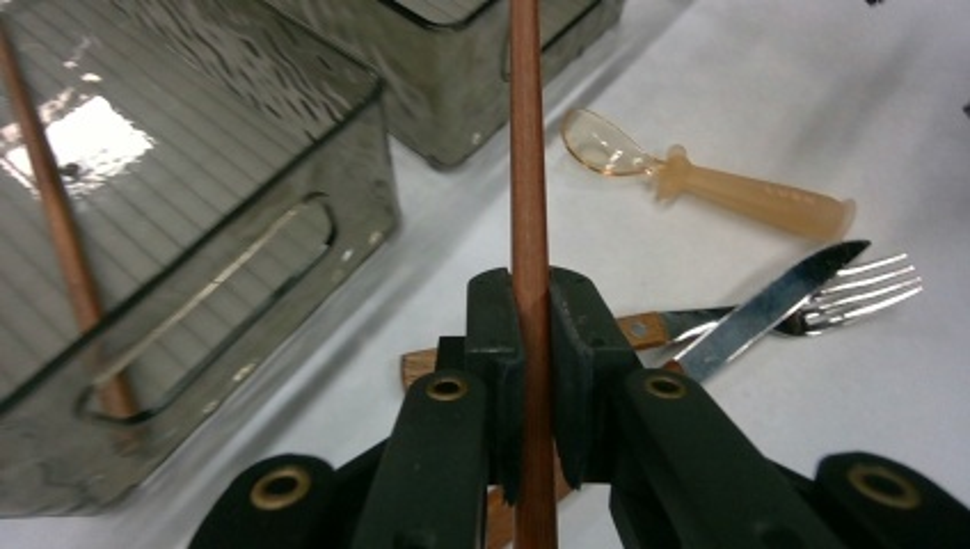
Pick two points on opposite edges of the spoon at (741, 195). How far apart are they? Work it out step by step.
Physical size ≈ 12.8 cm
Edge pixels: (562, 134), (843, 230)
Size in the image = √((843 - 562)² + (230 - 134)²) = 297 px
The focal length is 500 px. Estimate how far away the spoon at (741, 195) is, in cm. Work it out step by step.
Distance from the camera = focal length × physical size / size in the image = 500 × 12.8 / 297 = 21.5 cm
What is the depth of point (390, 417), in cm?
18.0
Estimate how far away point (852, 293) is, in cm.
20.8
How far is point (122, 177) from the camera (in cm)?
21.6
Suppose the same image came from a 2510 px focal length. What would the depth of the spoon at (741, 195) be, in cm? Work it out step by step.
Distance from the camera = focal length × physical size / size in the image = 2510 × 12.8 / 297 = 108.2 cm
